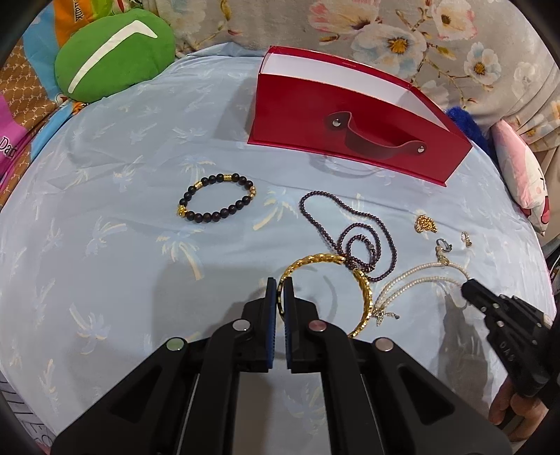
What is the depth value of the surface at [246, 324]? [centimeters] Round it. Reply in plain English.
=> 7 centimeters.
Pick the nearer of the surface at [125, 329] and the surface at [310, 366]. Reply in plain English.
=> The closer one is the surface at [310, 366].
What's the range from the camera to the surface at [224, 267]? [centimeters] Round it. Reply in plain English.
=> Depth: 16 centimeters.
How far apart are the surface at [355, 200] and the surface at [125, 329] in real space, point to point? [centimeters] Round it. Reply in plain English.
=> About 25 centimeters, straight-line.
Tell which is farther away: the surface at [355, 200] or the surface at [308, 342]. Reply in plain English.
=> The surface at [355, 200] is deeper.
